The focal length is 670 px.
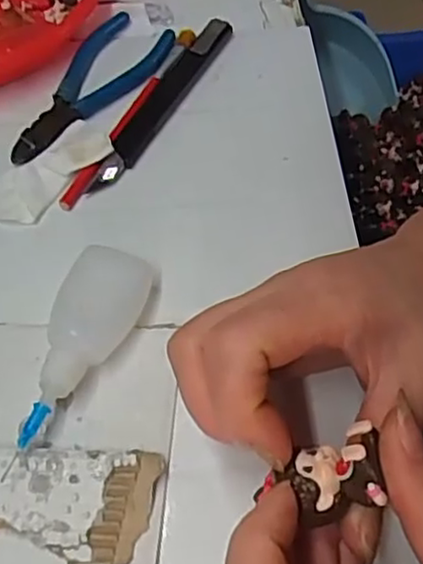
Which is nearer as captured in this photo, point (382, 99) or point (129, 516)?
point (129, 516)

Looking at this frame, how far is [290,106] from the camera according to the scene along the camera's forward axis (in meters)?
0.370

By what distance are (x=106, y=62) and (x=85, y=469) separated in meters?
0.242

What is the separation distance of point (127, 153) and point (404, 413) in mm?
206

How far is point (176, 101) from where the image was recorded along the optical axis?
14.61 inches

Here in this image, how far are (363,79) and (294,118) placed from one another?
0.510 meters

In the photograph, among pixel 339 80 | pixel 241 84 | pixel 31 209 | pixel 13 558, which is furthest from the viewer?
pixel 339 80

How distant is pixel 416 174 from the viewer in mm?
756

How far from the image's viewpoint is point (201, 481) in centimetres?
26.9

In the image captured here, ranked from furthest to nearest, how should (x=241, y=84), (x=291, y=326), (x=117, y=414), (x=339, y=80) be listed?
1. (x=339, y=80)
2. (x=241, y=84)
3. (x=117, y=414)
4. (x=291, y=326)

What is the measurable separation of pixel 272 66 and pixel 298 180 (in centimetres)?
8.5

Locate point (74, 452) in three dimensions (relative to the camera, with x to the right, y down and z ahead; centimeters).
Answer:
(-5.2, 6.5, 26.7)

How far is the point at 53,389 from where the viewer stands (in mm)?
270

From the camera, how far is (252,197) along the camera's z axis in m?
0.344

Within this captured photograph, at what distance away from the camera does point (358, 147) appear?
0.785 meters

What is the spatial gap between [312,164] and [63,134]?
134 millimetres

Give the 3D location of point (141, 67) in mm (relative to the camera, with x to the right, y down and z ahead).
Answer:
(-41, -126, 382)

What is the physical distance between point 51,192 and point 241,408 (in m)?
0.181

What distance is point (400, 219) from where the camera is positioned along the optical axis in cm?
73.2

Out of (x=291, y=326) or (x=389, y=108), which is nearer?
(x=291, y=326)

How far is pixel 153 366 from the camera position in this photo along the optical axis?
290mm

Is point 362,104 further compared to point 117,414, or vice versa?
point 362,104

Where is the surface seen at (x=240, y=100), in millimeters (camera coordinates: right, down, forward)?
(16, -104, 374)
